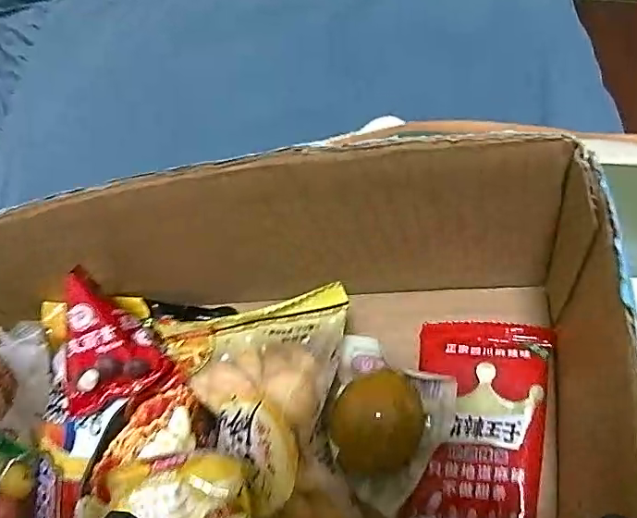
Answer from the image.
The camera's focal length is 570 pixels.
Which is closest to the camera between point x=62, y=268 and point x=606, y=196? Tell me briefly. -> Point x=606, y=196.
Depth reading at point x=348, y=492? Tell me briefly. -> 22.0 centimeters, roughly.
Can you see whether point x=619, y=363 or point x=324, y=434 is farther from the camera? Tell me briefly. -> Point x=324, y=434 is further away.
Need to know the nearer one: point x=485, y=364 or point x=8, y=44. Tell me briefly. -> That's point x=485, y=364.
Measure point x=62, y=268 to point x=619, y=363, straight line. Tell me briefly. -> roughly 24.1 centimeters
